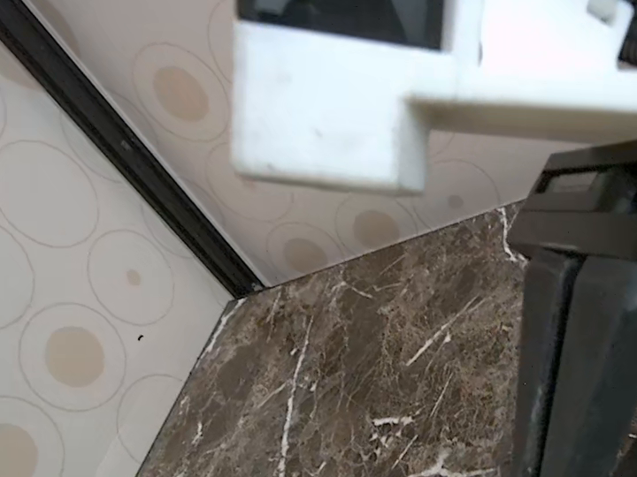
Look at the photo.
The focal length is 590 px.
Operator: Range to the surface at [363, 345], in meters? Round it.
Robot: 0.56 meters
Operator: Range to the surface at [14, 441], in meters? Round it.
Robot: 0.61 meters
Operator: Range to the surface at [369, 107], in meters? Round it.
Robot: 0.09 meters
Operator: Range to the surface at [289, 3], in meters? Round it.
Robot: 0.09 meters
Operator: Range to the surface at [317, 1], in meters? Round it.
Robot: 0.09 meters
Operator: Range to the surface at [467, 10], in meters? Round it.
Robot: 0.09 meters
